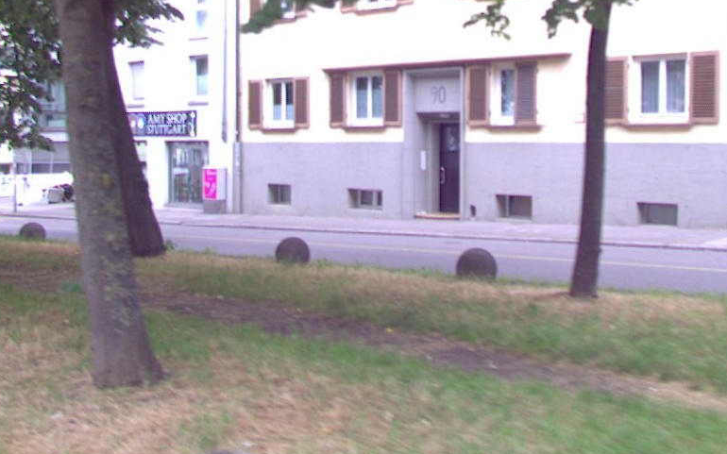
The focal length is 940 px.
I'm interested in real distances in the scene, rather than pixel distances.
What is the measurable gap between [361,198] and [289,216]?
2.43m

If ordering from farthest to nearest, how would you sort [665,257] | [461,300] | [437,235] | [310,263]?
[437,235] > [665,257] > [310,263] > [461,300]

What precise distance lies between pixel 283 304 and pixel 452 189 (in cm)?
1532

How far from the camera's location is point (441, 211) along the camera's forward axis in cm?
2391

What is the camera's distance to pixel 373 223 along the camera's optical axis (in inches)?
938

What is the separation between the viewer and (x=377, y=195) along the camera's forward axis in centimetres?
2513

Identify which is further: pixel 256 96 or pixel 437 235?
pixel 256 96

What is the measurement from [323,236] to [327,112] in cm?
540

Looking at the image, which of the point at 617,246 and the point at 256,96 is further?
the point at 256,96

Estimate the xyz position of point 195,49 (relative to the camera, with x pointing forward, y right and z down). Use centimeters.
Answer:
(2962, -523, -543)

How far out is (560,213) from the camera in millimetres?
20647

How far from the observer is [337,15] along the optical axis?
2519cm

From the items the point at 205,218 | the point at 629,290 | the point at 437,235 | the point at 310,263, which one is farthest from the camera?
the point at 205,218

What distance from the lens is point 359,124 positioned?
82.0ft

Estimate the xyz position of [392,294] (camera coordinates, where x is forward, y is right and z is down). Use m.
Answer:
(8.87, 0.28, 0.61)

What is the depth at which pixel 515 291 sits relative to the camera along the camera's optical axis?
9.58 metres

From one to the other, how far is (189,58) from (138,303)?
21802 mm

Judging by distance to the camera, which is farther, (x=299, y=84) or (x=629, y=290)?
(x=299, y=84)

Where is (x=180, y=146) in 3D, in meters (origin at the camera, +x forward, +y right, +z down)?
(33.59, -6.39, -2.77)

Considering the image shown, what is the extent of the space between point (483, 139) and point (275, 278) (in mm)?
12650

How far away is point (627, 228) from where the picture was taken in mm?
19187

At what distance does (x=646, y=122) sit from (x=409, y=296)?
481 inches

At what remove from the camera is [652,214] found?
774 inches
